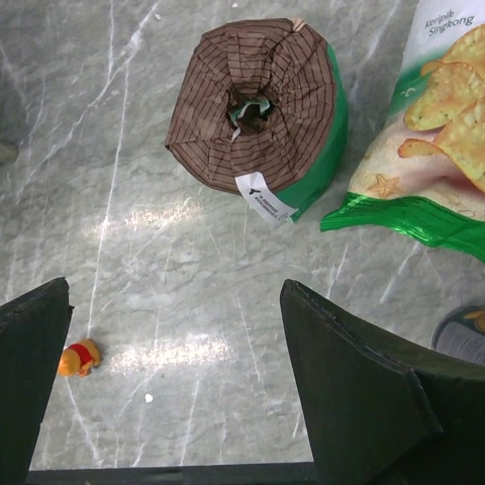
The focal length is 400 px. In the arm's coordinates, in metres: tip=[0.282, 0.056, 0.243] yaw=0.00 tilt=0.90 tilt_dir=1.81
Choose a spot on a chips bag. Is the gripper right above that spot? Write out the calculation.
Chips bag: pixel (428, 179)
Going straight down, the gripper lands at: (256, 256)
Offset right in the picture: about 0.124 m
Offset up in the picture: about 0.057 m
Picture right, in the arm's axes = (cos(yaw), sin(yaw)) = (cos(0.00), sin(0.00)) = (1.000, 0.000)
Picture up, in the arm's axes = (-sin(yaw), cos(yaw)) = (0.000, 1.000)
Move = offset right * picture right + offset up * picture up = 0.124 * (1.000, 0.000) + 0.057 * (0.000, 1.000) = (0.124, 0.057) m
New position = tip + move = (0.282, 0.056) + (0.124, 0.057) = (0.406, 0.113) m
Distance to move = sqrt(0.124^2 + 0.057^2) = 0.136 m
Lined up (within 0.02 m)? 0.136 >= 0.02, so no
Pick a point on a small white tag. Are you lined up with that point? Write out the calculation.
Small white tag: pixel (274, 211)
Going straight down, the gripper lands at: (256, 256)
Offset right in the picture: about 0.024 m
Offset up in the picture: about 0.037 m
Picture right, in the arm's axes = (cos(yaw), sin(yaw)) = (cos(0.00), sin(0.00)) = (1.000, 0.000)
Picture up, in the arm's axes = (-sin(yaw), cos(yaw)) = (0.000, 1.000)
Move = offset right * picture right + offset up * picture up = 0.024 * (1.000, 0.000) + 0.037 * (0.000, 1.000) = (0.024, 0.037) m
New position = tip + move = (0.282, 0.056) + (0.024, 0.037) = (0.306, 0.093) m
Distance to move = sqrt(0.024^2 + 0.037^2) = 0.044 m
Lined up (within 0.02 m)? 0.044 >= 0.02, so no
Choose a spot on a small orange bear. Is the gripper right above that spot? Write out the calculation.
Small orange bear: pixel (81, 356)
Going straight down, the gripper lands at: (256, 256)
Offset right in the picture: about -0.169 m
Offset up in the picture: about -0.100 m
Picture right, in the arm's axes = (cos(yaw), sin(yaw)) = (cos(0.00), sin(0.00)) = (1.000, 0.000)
Picture up, in the arm's axes = (-sin(yaw), cos(yaw)) = (0.000, 1.000)
Move = offset right * picture right + offset up * picture up = -0.169 * (1.000, 0.000) + (-0.100) * (0.000, 1.000) = (-0.169, -0.100) m
New position = tip + move = (0.282, 0.056) + (-0.169, -0.100) = (0.113, -0.044) m
Distance to move = sqrt((-0.169)^2 + (-0.100)^2) = 0.196 m
Lined up (within 0.02 m)? 0.196 >= 0.02, so no
